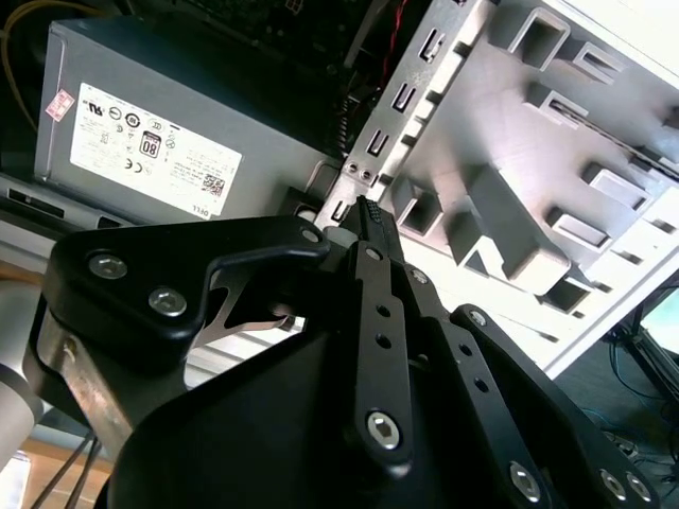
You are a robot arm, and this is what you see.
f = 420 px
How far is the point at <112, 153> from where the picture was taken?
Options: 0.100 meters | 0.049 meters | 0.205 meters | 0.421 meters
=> 0.205 meters
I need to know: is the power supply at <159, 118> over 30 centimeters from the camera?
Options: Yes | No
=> No
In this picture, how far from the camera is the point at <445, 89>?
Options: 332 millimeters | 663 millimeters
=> 332 millimeters
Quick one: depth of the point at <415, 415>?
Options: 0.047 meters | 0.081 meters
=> 0.081 meters
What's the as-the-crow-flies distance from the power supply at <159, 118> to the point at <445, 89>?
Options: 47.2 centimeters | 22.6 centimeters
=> 22.6 centimeters
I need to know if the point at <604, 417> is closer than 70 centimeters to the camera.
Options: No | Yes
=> No
